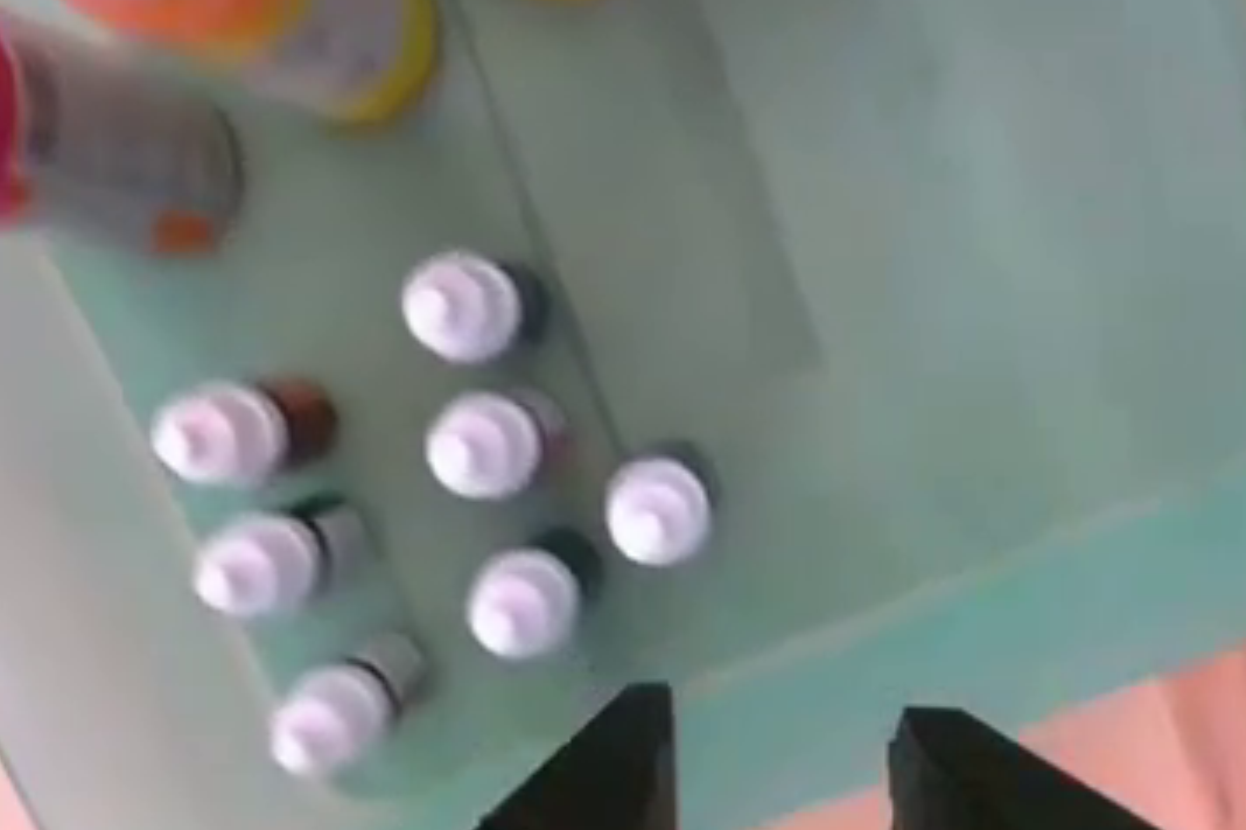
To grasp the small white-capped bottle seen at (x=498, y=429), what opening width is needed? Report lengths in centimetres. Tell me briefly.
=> Best guess: 1.9 centimetres.
